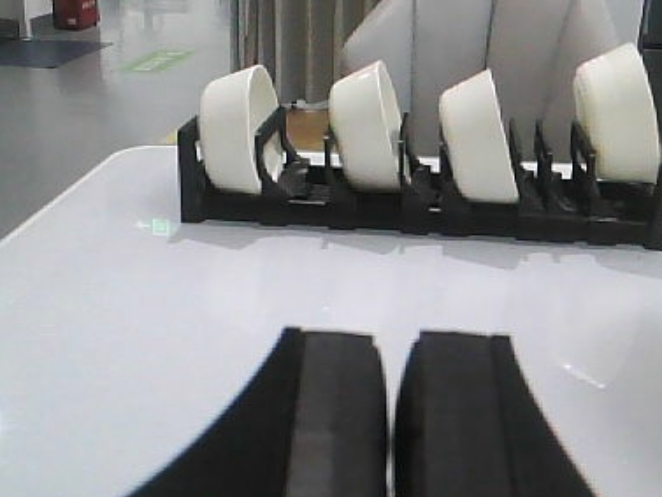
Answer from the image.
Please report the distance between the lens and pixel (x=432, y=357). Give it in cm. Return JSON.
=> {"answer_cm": 10.6}
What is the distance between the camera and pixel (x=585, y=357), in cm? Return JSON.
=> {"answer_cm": 53.2}
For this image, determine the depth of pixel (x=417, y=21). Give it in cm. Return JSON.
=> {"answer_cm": 149.8}
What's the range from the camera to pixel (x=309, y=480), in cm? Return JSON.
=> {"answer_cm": 8.5}
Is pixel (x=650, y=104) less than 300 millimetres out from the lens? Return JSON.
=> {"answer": false}
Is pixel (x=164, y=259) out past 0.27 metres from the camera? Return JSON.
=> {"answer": true}
